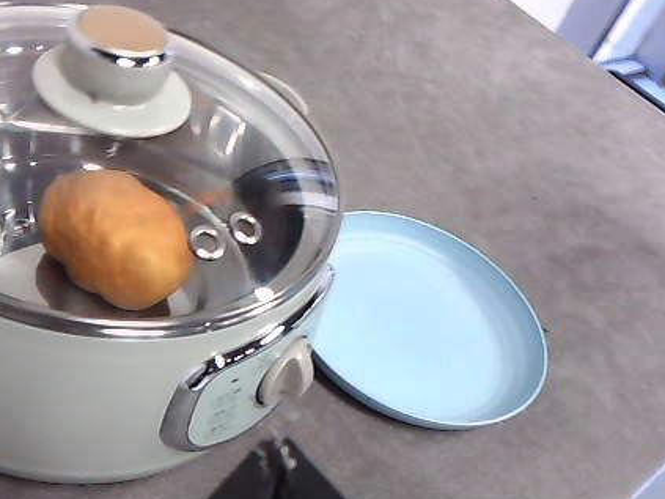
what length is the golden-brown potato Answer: Looks like 9.0 cm.
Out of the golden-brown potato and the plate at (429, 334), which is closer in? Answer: Looks like the golden-brown potato.
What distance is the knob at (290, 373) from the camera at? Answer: Roughly 34.4 cm from the viewpoint.
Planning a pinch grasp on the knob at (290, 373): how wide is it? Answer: I'd put it at 3.4 cm.
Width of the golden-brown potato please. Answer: I'd say 6.4 cm.
